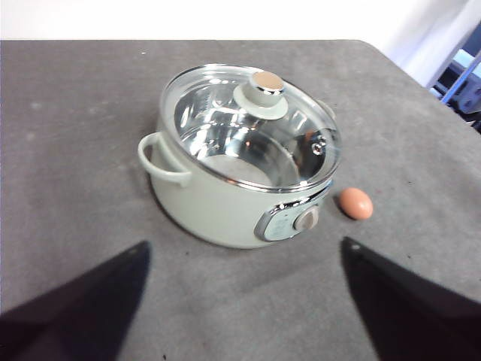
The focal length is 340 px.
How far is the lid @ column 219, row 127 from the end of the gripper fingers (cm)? 39.6
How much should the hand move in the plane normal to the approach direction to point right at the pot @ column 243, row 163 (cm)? 0.6 left, 9.4 down
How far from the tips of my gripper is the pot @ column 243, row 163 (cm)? 42.8
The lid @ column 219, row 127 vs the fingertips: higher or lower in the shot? higher
